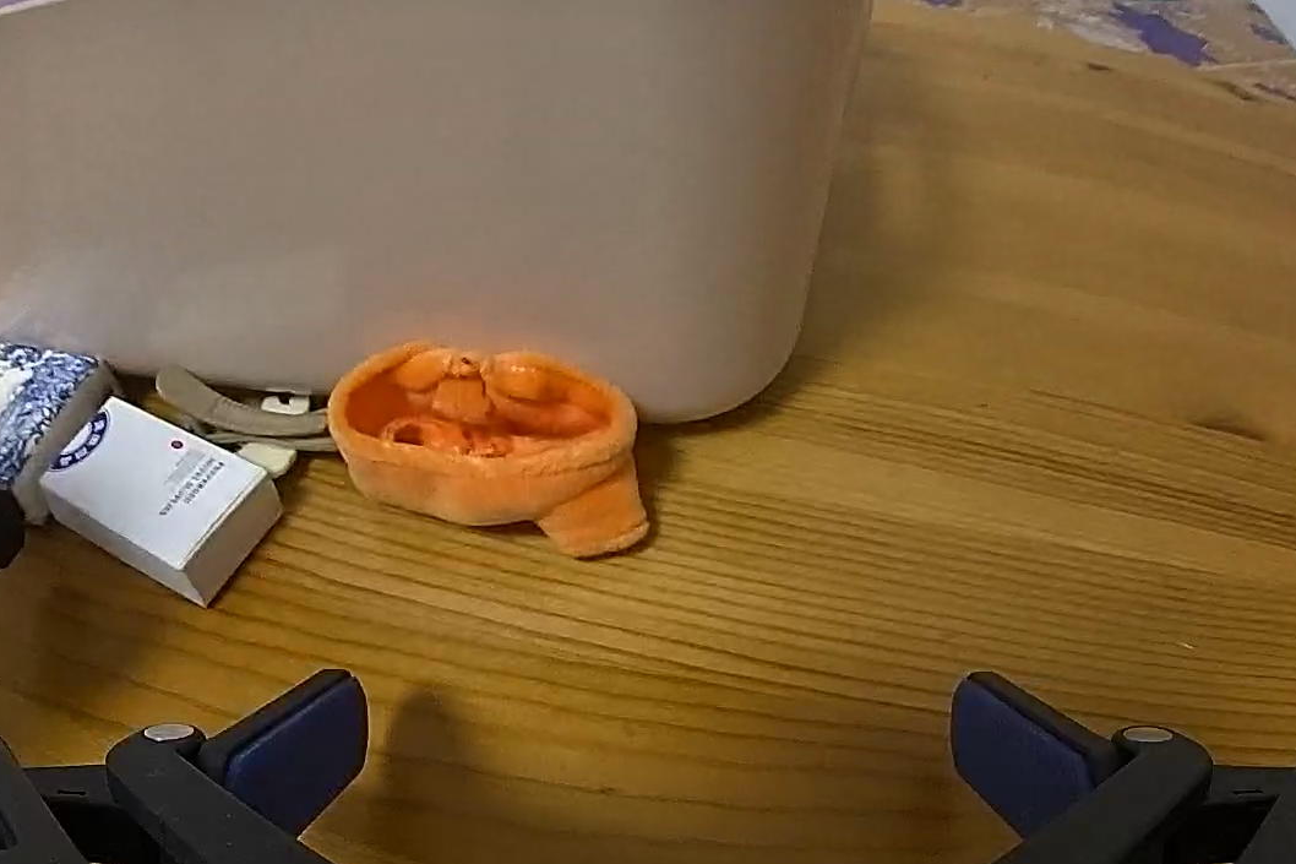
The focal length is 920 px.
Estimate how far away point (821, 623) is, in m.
0.183
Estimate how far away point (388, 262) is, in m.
0.171
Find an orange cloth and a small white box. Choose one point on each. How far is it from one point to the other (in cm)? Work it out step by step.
Orange cloth: at (448, 434), depth: about 18.8 cm
Small white box: at (177, 506), depth: about 18.2 cm
Offset across the image: about 6.4 cm
Depth offset = 18.8 - 18.2 = 0.6 cm
Straight-line distance = sqrt(offset across the image^2 + depth offset^2) = sqrt(6.4^2 + 0.6^2) = 6.4 cm
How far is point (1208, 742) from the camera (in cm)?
16.2
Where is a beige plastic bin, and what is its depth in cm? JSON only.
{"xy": [483, 69], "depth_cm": 13.4}
